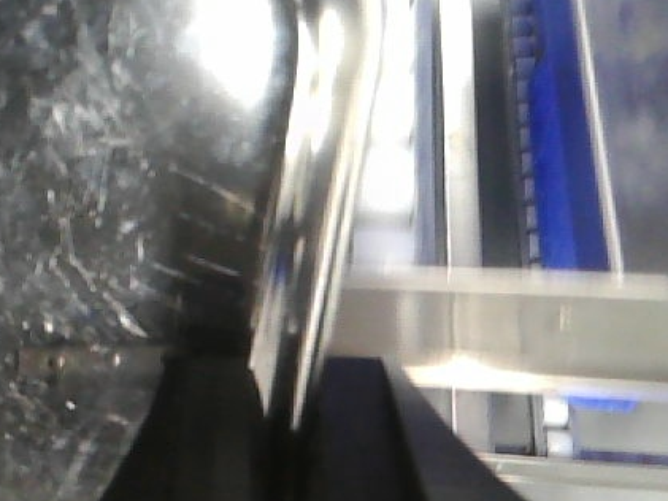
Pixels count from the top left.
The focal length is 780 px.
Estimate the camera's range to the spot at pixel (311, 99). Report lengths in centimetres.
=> approximately 13.1 cm
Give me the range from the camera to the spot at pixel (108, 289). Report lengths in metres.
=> approximately 0.138 m
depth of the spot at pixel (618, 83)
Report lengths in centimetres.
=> approximately 25.9 cm
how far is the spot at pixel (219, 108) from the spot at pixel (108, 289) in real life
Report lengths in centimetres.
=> approximately 3.8 cm
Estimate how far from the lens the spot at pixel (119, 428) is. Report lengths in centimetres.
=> approximately 14.5 cm
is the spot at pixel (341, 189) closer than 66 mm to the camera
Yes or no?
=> no
